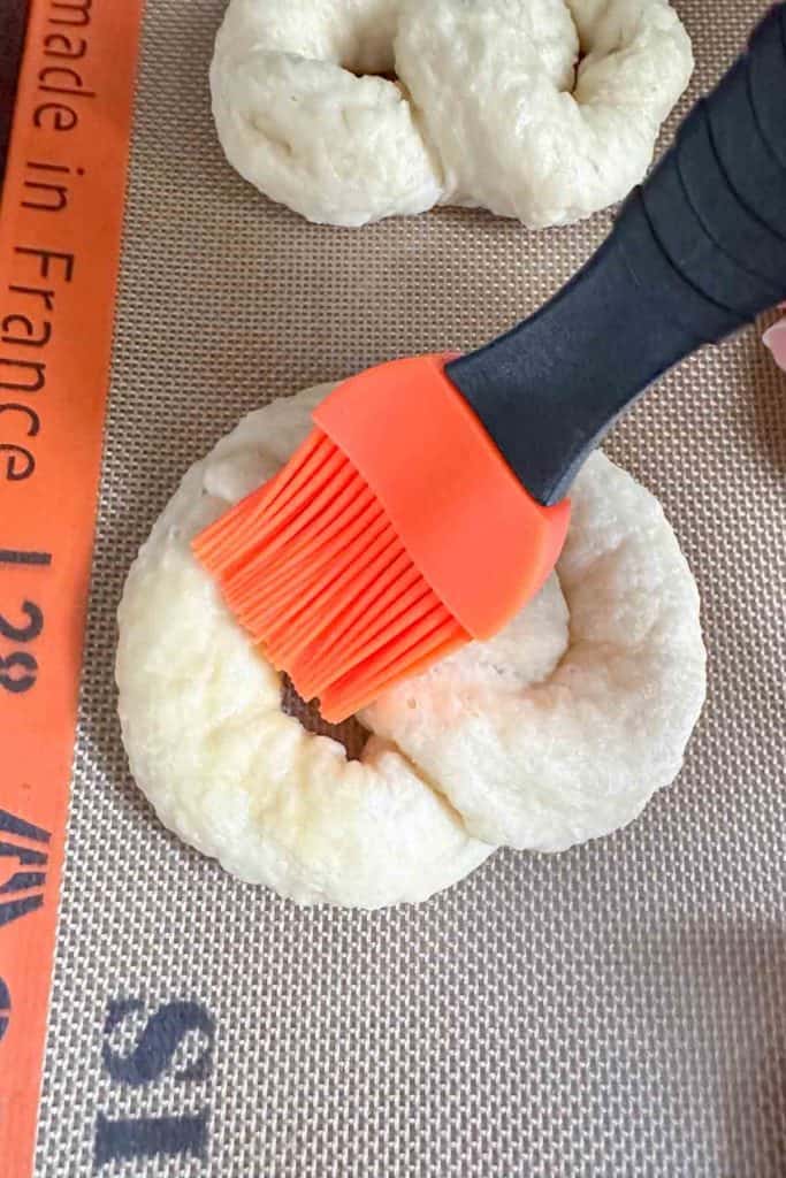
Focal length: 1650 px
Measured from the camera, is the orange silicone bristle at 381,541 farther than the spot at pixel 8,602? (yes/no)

no

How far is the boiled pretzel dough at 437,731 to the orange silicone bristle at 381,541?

4.0 cm

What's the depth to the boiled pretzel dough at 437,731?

28.5 cm

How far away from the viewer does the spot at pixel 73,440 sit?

32.7 cm

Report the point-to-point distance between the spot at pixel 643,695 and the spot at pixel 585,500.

4.0 cm

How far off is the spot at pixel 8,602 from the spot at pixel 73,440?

3.6 cm

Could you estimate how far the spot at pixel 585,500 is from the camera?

30.8 cm

